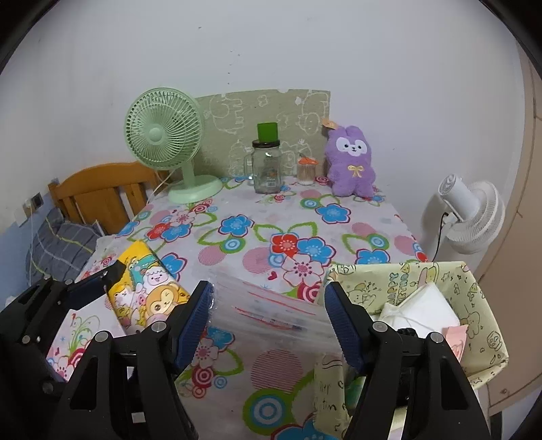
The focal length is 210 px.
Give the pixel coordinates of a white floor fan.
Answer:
(471, 210)

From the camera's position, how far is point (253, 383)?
0.607 ft

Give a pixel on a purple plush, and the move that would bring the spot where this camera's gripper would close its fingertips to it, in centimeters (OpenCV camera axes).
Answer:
[351, 166], offset (21.1, -20.7, 36.5)

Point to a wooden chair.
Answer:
(102,190)

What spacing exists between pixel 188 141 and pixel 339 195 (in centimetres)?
39.9

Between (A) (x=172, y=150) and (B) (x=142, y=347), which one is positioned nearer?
(B) (x=142, y=347)

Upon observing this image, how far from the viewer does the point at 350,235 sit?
389 millimetres

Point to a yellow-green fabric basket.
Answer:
(474, 288)

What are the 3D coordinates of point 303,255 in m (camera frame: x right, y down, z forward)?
(0.059, 0.039, 0.353)

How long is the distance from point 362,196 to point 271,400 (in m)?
0.506

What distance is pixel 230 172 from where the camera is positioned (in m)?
0.674

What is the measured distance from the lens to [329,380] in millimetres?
118

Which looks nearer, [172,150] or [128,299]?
[128,299]

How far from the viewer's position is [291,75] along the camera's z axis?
475 mm

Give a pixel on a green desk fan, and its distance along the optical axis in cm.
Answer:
[163, 135], 39.0 cm

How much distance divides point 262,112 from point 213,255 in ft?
1.473

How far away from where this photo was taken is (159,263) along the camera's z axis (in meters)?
0.120

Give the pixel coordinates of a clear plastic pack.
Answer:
[271, 298]

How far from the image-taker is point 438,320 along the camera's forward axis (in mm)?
150

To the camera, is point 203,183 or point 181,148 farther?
point 203,183

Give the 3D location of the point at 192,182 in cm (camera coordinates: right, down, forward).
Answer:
(-22.7, -14.6, 57.5)

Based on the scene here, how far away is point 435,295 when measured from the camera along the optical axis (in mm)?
167

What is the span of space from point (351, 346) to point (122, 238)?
526 mm
